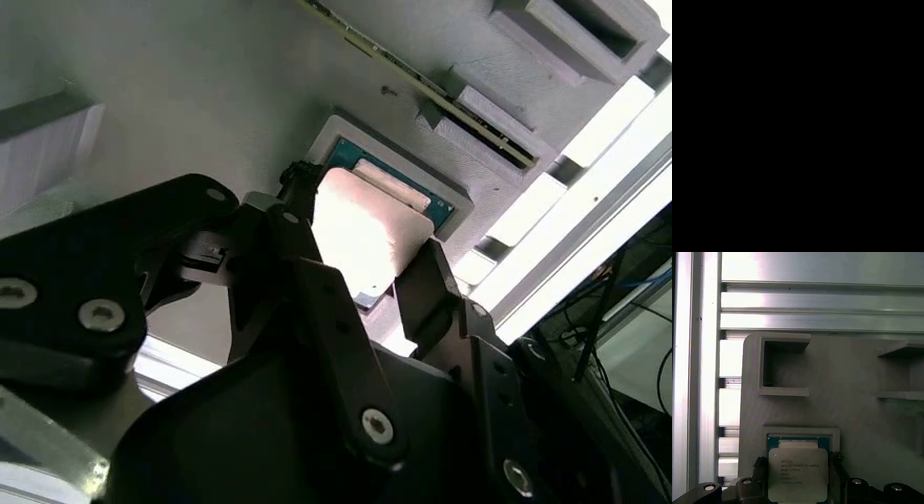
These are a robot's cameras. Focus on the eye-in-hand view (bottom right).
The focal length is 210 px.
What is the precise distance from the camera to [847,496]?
0.340 feet

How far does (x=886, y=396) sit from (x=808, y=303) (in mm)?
97

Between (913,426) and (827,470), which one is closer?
(827,470)

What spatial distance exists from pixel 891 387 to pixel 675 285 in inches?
7.68

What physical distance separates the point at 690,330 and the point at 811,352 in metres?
0.100

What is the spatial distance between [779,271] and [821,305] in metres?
0.046

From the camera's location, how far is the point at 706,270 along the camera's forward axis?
16.9cm

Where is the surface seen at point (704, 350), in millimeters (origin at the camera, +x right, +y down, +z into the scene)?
(-77, -23, 166)

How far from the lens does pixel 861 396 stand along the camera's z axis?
0.557 ft

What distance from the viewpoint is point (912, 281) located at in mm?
185

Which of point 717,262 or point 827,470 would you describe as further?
point 717,262

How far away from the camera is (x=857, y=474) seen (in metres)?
0.167

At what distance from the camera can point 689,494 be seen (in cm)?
9.5

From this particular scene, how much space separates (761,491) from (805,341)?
86 millimetres

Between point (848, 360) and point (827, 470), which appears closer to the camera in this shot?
point (827, 470)

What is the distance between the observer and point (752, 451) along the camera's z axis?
0.159 m

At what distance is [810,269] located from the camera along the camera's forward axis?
177 millimetres

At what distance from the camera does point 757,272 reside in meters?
0.173

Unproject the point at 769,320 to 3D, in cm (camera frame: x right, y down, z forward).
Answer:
(-2.4, -4.8, 17.3)

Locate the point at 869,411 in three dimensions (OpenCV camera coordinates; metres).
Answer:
(0.057, 0.027, 0.170)

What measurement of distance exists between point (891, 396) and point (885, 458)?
0.055 m
